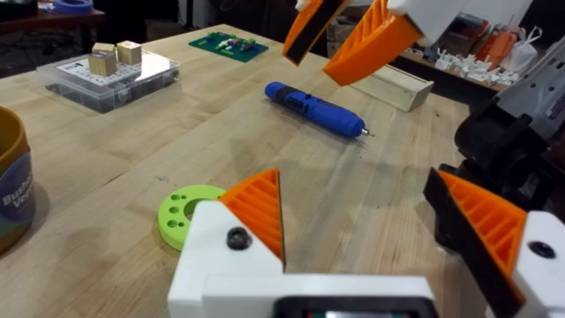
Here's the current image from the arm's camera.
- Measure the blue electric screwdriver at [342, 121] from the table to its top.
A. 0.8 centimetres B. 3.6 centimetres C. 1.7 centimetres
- B
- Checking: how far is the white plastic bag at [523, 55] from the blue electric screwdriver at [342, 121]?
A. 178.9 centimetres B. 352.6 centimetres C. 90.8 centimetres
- A
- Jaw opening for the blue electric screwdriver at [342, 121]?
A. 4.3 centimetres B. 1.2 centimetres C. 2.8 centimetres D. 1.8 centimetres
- A
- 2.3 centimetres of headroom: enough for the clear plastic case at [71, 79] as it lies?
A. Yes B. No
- B
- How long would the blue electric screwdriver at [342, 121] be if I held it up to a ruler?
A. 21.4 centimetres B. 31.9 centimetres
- A
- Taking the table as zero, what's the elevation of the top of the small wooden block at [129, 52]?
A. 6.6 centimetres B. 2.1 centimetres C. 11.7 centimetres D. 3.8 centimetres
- A
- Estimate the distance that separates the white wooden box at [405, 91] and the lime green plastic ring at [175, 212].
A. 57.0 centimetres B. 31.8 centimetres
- A
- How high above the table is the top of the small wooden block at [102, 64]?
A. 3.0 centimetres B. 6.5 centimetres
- B
